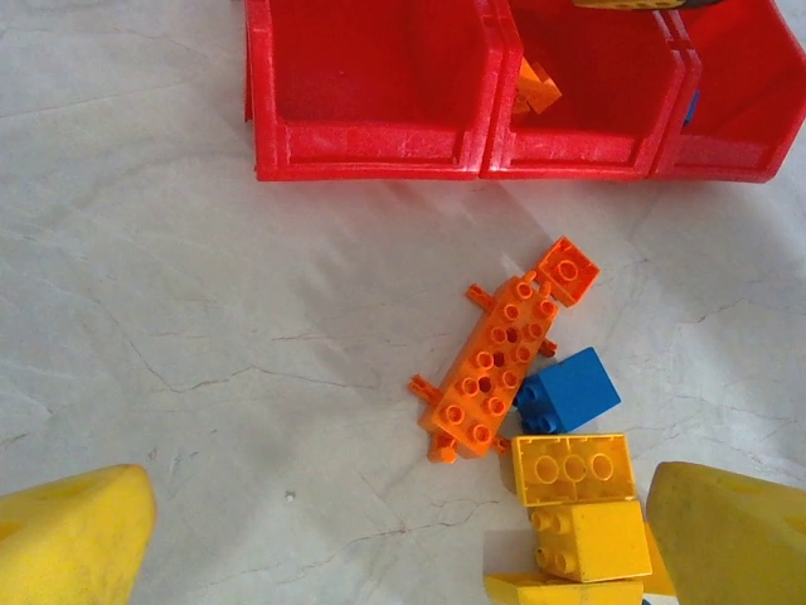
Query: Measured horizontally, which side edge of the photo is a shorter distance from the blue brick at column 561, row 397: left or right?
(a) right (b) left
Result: a
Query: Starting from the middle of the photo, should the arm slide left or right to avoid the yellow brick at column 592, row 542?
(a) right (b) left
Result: b
